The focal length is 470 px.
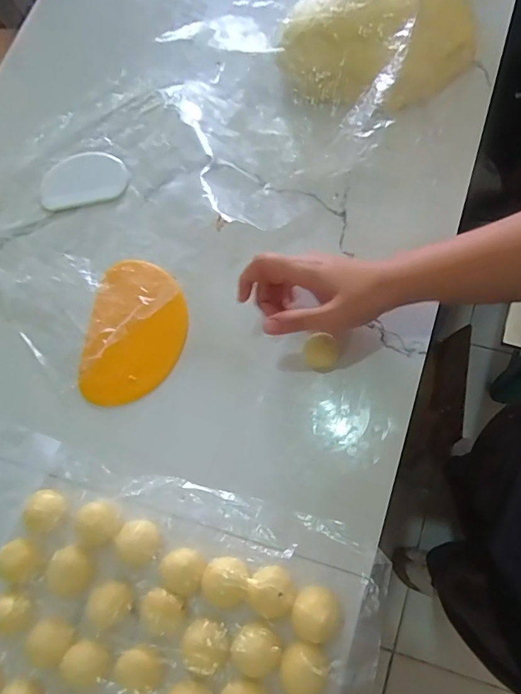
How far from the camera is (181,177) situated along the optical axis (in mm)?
526

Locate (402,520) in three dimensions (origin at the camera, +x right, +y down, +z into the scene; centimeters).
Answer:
(35.0, 42.8, 108.5)

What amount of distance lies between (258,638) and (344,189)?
431mm

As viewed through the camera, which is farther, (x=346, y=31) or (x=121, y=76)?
(x=121, y=76)

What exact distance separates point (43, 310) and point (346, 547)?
1.261 ft

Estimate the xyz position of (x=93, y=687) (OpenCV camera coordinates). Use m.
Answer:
(-0.130, 0.269, 0.360)

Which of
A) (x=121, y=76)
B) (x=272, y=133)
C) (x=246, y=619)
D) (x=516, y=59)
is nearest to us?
(x=246, y=619)

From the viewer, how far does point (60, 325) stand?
1.672 feet

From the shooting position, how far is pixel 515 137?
114.3 centimetres

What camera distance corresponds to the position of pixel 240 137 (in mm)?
557

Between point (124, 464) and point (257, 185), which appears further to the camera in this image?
point (257, 185)

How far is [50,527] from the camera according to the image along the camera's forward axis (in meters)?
0.416

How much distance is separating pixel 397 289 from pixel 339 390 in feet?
0.350

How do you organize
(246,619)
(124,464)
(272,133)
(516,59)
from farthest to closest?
(516,59) > (272,133) > (124,464) > (246,619)

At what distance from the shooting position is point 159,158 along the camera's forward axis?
55.9cm

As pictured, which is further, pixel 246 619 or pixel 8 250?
pixel 8 250

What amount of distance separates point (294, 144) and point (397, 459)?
1.138ft

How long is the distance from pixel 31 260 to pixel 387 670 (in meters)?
1.062

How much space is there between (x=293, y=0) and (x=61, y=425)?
1.626 feet

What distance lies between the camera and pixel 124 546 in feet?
1.297

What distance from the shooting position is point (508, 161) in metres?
1.161

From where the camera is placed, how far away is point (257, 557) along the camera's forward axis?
380 millimetres

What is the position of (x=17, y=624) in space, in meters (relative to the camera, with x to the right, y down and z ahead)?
(-0.198, 0.230, 0.389)
